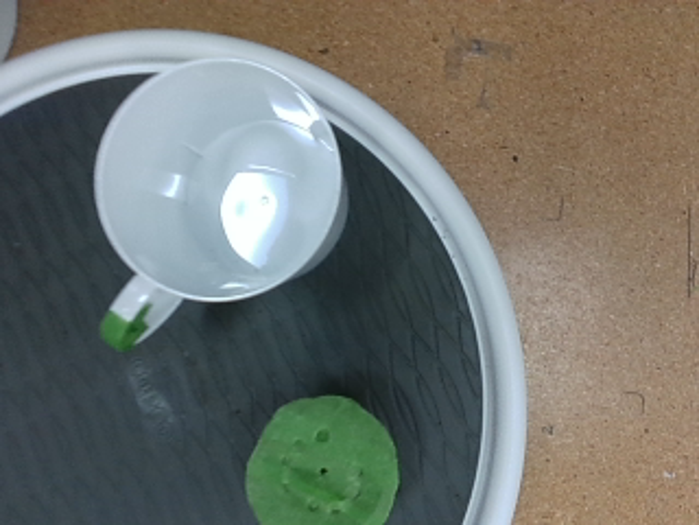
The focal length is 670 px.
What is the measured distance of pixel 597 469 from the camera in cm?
43.8

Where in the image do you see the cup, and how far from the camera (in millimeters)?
(219,182), 271 millimeters

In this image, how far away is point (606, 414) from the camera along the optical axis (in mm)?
439

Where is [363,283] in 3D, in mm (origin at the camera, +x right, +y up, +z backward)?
(1, -9, -276)

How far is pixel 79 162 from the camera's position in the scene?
0.283 metres

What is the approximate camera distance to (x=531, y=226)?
448mm

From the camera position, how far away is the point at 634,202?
1.467 ft

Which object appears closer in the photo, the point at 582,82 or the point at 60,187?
the point at 60,187

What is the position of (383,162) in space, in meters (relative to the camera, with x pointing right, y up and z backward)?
(0.009, 0.041, -0.276)

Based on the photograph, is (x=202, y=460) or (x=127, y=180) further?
(x=202, y=460)

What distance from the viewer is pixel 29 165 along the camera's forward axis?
0.284 meters

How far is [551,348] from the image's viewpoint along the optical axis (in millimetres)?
442

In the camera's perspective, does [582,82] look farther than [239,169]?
Yes

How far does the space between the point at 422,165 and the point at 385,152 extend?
1.7cm

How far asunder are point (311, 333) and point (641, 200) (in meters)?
0.278

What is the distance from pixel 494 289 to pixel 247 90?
0.391ft

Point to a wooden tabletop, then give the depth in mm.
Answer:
[612, 176], 448 mm

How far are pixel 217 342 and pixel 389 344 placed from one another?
0.071 metres

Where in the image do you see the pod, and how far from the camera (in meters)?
(324, 460), 0.236 meters

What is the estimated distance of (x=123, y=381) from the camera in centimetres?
27.8
